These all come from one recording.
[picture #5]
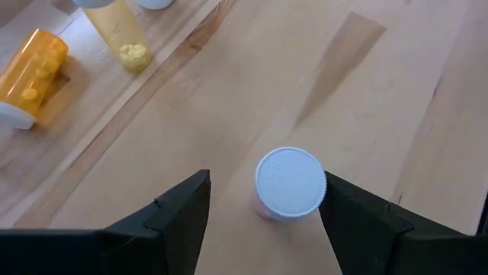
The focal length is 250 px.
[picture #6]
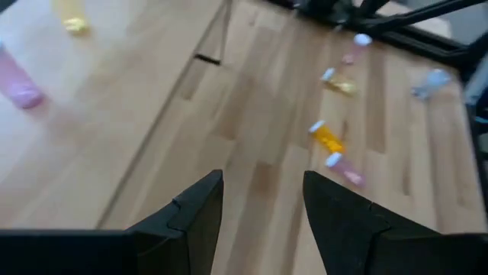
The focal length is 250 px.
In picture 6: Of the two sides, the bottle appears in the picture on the right.
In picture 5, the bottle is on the left.
